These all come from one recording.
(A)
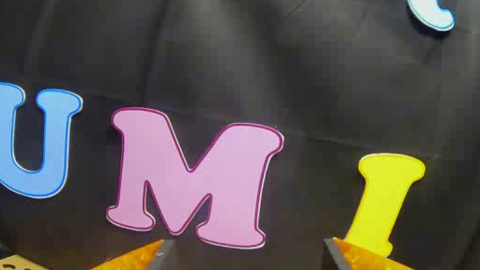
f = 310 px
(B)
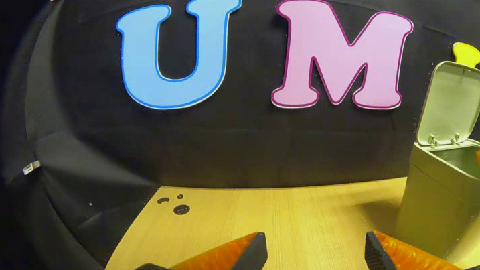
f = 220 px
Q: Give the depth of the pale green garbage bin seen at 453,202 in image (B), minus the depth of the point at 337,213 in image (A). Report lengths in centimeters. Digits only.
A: -41.1
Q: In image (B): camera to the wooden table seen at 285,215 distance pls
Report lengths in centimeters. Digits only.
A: 54.6
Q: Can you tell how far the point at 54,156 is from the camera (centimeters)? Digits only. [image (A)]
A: 57.8
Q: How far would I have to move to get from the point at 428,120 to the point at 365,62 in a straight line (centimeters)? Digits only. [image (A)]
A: 20.8
